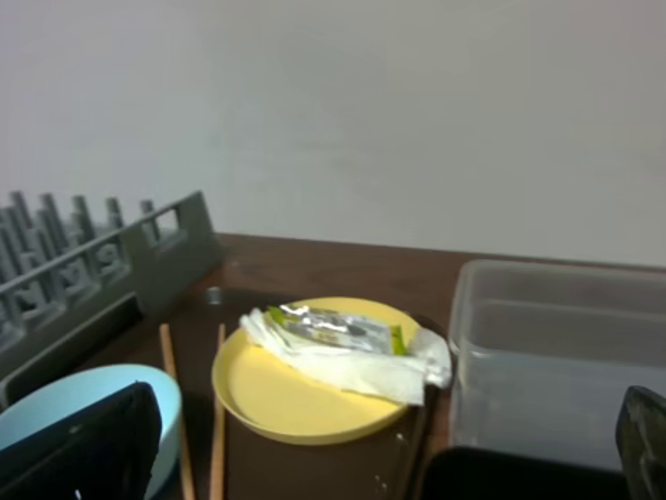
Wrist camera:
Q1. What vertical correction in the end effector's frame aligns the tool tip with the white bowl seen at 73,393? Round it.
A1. The up/down move of the end effector in its own frame that lines it up with the white bowl seen at 73,393 is 16 cm down.

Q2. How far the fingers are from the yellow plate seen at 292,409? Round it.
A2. Around 30 cm to the yellow plate seen at 292,409.

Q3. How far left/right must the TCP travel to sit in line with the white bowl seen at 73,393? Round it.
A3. About 23 cm to the left, I think.

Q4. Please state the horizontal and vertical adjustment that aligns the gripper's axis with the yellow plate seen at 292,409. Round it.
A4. The alignment correction needed for the yellow plate seen at 292,409 in the end effector's frame is 7 cm to the left and 19 cm down.

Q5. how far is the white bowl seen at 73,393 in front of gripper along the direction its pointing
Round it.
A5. 20 cm.

